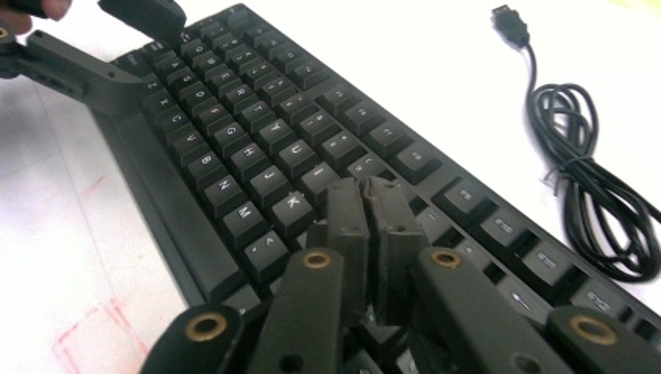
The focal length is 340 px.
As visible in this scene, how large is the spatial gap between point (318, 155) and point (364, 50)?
11.5 centimetres

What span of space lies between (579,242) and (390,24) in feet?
0.65

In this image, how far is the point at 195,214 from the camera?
0.488ft

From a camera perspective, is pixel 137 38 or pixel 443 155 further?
pixel 137 38

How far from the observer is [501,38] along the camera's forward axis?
24.4 cm

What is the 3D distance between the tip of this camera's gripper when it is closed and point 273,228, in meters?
0.05

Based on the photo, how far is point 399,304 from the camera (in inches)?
2.98

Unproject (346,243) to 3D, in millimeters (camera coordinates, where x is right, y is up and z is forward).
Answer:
(4, -13, 74)

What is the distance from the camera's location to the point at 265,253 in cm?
13.4

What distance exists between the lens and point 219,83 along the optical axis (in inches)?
7.73

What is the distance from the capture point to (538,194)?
0.550 ft

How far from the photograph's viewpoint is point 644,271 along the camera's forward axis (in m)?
0.13

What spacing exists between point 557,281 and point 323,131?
11.5 centimetres

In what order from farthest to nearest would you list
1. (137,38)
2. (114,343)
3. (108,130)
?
(137,38), (108,130), (114,343)

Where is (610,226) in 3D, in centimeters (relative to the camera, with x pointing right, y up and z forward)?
(12.5, -1.8, 15.0)

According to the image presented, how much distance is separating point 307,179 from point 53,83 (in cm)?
10.9

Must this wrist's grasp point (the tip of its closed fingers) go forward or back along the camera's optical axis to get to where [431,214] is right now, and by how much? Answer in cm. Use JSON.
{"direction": "forward", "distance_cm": 2.5}

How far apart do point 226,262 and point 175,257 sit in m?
0.03

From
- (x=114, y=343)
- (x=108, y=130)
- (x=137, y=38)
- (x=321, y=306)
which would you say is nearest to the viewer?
(x=321, y=306)

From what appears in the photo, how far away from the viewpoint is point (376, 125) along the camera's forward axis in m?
0.17

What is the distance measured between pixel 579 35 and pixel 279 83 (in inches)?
8.65

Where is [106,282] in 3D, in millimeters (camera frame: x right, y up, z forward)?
(-100, -43, 151)

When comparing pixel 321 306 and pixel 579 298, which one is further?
pixel 579 298

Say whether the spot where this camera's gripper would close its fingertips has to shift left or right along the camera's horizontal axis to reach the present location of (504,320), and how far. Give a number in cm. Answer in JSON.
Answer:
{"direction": "right", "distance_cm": 1.8}

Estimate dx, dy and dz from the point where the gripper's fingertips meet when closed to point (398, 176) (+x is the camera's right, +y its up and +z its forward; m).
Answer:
(0.022, 0.011, 0.040)

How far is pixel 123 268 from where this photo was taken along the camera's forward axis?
15.5 cm

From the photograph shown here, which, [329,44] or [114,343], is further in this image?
[329,44]
